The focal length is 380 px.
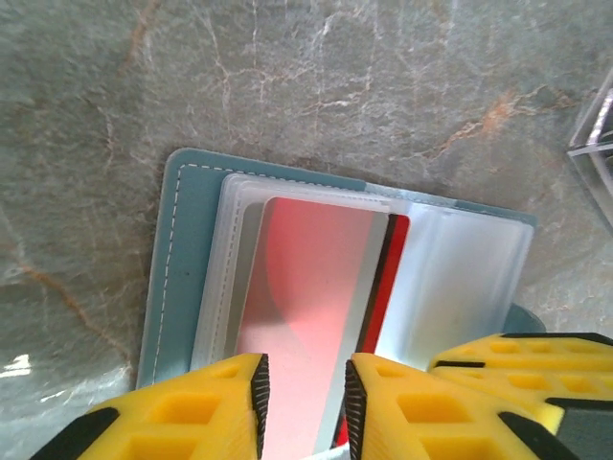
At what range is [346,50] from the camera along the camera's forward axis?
10.2cm

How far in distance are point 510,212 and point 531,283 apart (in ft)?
0.170

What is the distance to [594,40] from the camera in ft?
0.523

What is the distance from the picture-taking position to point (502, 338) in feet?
0.468

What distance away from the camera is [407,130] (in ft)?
0.398

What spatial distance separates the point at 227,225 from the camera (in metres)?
0.096

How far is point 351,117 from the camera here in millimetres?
109

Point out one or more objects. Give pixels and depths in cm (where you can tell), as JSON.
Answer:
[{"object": "clear plastic box", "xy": [599, 145]}, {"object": "red credit card", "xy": [316, 277], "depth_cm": 11.3}]

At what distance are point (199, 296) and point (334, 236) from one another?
1.66 inches

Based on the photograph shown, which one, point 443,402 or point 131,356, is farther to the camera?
point 131,356

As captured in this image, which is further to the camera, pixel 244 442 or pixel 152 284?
pixel 152 284

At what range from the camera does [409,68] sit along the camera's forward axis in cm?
11.5

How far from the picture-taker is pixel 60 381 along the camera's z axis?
89 millimetres

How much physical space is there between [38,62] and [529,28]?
15.5cm

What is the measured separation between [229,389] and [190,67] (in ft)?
0.225

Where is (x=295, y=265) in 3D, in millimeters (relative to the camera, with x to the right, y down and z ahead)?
(-2, 10, 108)

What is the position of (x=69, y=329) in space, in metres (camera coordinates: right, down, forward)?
(-0.054, 0.023, 0.087)

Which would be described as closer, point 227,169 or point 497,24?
point 227,169
